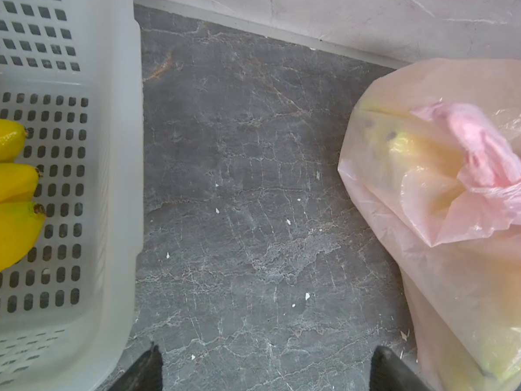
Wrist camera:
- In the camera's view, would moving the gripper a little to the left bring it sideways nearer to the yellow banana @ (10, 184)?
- Yes
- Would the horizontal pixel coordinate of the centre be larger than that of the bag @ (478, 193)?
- No
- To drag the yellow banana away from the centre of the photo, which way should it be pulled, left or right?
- Left
